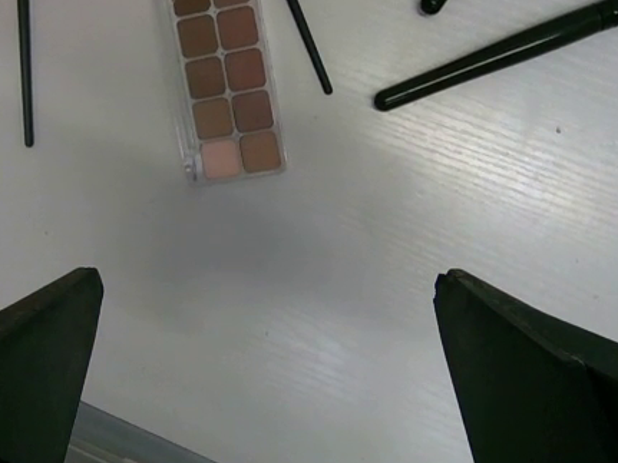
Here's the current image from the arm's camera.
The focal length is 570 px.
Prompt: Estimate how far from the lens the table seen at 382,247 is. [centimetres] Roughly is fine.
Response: 29 cm

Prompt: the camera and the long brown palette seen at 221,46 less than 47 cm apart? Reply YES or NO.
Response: YES

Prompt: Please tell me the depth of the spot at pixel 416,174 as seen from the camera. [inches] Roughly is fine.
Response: 11 in

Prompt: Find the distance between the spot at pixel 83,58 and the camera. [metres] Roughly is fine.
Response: 0.29 m

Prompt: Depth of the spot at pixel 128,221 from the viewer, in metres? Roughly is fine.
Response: 0.30 m

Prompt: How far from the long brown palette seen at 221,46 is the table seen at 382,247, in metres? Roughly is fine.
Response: 0.13 m

